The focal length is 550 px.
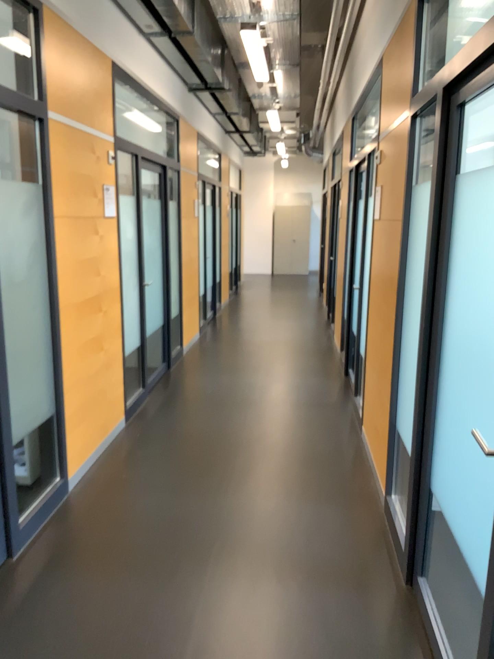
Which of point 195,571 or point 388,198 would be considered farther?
point 388,198

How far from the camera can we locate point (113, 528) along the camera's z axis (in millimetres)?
2840

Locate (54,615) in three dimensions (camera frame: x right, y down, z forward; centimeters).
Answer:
(-77, 117, 220)

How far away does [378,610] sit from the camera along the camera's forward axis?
2.26 m

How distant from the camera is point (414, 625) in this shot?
2182 millimetres

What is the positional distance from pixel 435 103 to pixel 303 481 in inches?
86.0

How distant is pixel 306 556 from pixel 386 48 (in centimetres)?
302

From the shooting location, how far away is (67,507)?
120 inches

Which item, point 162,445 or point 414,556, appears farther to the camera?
point 162,445

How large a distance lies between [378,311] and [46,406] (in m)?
2.10

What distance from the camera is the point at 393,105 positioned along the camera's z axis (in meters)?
3.42

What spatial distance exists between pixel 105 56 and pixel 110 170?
0.74m

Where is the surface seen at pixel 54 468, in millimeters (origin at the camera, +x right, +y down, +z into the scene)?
(-1054, 803, 3035)

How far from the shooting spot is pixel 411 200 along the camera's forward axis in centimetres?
275

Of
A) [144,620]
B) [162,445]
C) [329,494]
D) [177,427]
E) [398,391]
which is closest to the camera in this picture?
[144,620]

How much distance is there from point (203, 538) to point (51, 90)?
2404 mm

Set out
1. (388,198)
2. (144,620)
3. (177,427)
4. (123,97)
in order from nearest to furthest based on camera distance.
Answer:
(144,620) < (388,198) < (177,427) < (123,97)

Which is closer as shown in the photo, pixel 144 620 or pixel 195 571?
pixel 144 620

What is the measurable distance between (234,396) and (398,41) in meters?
2.99

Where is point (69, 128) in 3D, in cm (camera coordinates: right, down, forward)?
(-99, -108, 309)

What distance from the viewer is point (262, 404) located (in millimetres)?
4699

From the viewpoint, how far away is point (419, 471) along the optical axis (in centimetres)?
229

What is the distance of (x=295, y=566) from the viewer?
2.54 metres
